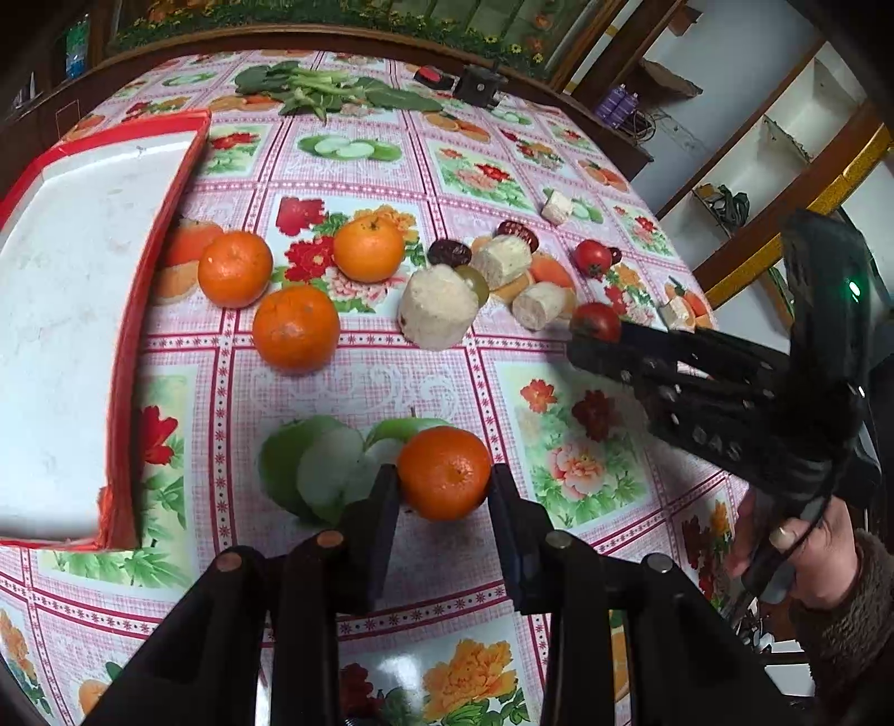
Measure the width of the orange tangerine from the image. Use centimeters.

about 3.1 centimeters

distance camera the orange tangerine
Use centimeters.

about 10.6 centimeters

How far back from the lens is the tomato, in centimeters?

about 16.6 centimeters

